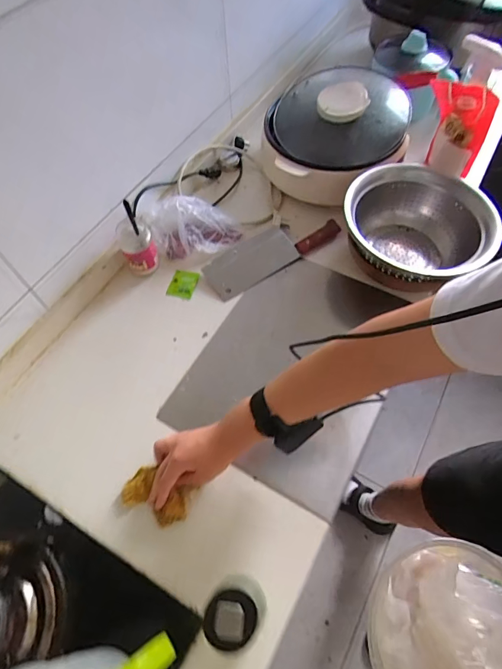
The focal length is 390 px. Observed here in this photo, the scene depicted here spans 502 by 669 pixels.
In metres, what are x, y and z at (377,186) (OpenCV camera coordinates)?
(0.223, -0.262, 0.698)

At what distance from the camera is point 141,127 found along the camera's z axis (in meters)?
0.941

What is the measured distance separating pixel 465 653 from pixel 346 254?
1.974 feet

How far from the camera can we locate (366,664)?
1014 mm

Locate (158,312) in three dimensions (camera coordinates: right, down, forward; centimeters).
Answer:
(-16.6, -3.9, 71.2)

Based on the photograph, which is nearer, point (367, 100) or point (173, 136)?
point (367, 100)

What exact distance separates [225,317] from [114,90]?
57.0cm

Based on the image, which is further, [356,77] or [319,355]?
[356,77]

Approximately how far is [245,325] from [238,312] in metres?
0.026

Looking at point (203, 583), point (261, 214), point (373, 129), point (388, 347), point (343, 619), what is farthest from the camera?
point (343, 619)

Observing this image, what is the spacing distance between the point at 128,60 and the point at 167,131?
0.184 metres

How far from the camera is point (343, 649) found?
1034 mm

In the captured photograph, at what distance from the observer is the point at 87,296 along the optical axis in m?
0.707

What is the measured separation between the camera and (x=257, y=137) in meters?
0.900

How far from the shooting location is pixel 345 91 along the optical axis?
2.389ft

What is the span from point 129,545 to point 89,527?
61 millimetres

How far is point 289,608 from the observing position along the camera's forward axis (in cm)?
49.4

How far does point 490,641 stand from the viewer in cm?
29.1

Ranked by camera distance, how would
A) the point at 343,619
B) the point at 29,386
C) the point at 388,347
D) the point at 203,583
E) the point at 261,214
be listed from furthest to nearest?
the point at 343,619, the point at 261,214, the point at 29,386, the point at 203,583, the point at 388,347

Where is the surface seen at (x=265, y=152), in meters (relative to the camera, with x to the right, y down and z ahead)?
(0.033, -0.418, 0.906)

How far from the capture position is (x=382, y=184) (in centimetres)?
69.6

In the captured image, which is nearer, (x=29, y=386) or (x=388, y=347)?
(x=388, y=347)

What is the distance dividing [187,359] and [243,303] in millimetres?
141
